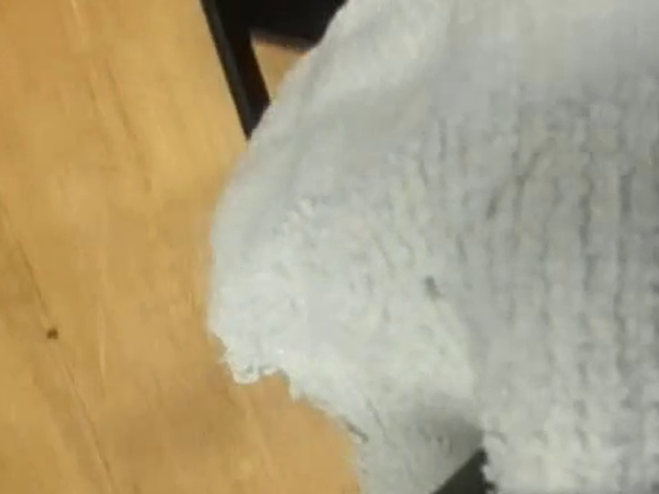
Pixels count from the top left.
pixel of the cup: not in frame
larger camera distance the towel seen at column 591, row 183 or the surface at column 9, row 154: surface at column 9, row 154
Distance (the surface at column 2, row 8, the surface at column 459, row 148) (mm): 366
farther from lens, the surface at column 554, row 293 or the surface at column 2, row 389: surface at column 2, row 389
